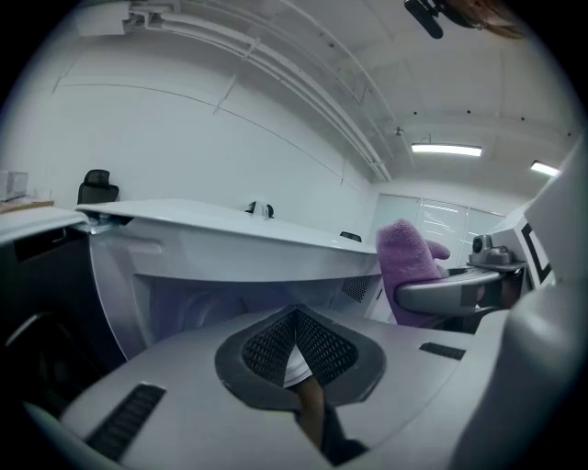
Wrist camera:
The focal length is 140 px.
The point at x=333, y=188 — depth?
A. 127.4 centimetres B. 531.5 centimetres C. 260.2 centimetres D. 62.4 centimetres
C
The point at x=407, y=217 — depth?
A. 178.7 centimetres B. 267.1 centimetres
B
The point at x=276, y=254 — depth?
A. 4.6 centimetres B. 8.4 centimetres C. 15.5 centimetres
B
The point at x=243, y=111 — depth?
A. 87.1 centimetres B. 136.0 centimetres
B
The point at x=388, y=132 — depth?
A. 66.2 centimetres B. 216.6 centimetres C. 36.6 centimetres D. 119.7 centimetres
B
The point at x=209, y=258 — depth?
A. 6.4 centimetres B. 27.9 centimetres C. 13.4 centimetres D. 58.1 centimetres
A
